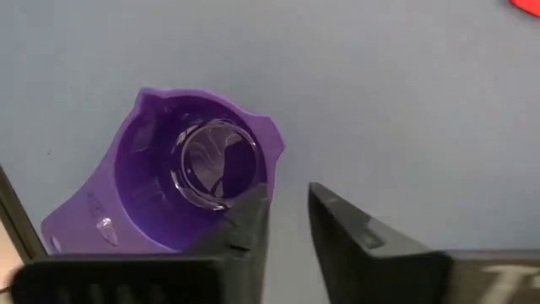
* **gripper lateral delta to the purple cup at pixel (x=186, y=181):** 5.6 centimeters to the left
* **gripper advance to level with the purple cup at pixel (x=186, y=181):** 4.1 centimeters
